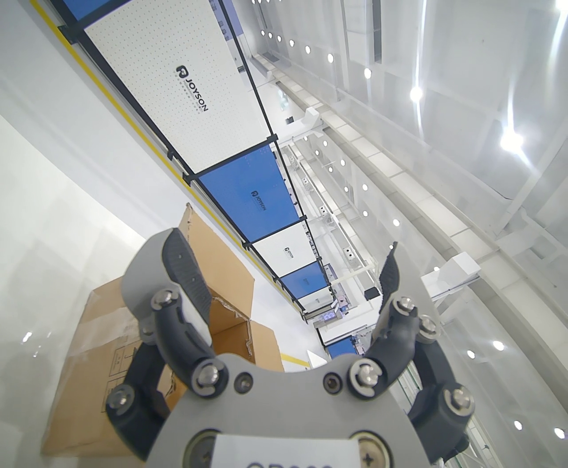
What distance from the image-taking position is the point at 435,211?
7.42 meters

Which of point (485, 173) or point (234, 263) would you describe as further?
point (485, 173)

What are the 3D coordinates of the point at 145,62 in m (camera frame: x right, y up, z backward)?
(-1.195, 1.414, -1.633)

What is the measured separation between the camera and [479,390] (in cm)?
689.7

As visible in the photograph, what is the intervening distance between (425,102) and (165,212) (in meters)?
8.62

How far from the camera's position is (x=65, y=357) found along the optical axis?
0.905 feet

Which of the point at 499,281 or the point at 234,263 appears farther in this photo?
the point at 499,281

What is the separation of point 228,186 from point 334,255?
7.55m

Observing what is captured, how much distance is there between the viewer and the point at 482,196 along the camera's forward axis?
6.45 m

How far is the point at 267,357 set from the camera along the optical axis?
1.781ft

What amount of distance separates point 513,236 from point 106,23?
32.776ft

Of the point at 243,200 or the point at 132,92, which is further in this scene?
the point at 243,200

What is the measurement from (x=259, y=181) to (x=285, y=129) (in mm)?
8412

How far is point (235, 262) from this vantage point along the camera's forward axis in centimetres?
55.2

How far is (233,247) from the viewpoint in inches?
121.30

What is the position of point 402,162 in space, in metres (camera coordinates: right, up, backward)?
(4.594, 2.903, -8.557)

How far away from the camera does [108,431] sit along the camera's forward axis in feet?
0.70

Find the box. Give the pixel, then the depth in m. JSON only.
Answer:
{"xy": [102, 355], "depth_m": 0.286}
